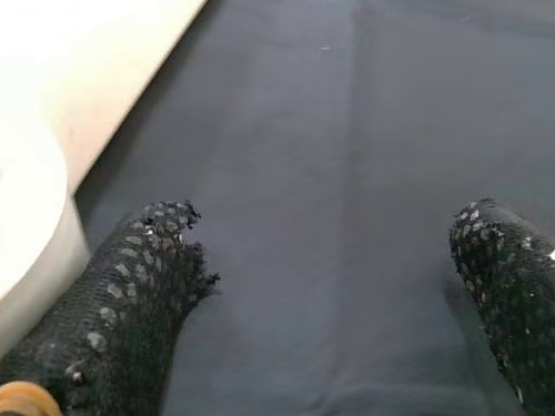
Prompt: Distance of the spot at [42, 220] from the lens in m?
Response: Around 0.069 meters

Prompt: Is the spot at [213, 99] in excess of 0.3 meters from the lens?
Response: No

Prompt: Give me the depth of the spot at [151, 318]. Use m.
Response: Around 0.072 meters

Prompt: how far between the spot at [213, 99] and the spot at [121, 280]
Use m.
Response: Around 0.103 meters

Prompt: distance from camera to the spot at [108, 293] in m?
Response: Around 0.066 meters

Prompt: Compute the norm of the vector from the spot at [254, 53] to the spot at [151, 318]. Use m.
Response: Around 0.132 meters

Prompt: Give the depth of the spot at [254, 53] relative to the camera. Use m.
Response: Around 0.177 meters

